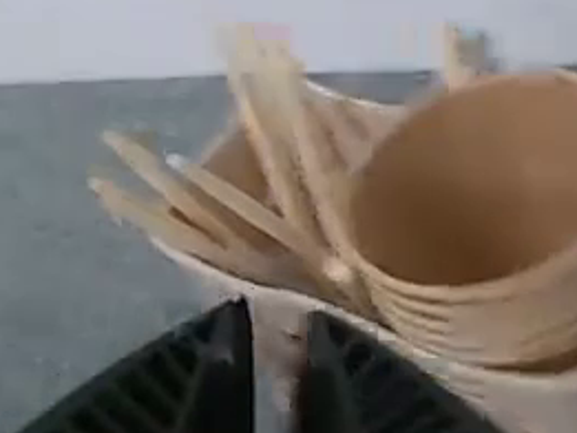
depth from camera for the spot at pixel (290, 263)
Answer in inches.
approximately 11.6 in
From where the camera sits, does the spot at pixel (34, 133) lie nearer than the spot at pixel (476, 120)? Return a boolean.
false
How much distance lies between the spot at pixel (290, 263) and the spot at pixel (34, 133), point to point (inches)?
approximately 14.4 in
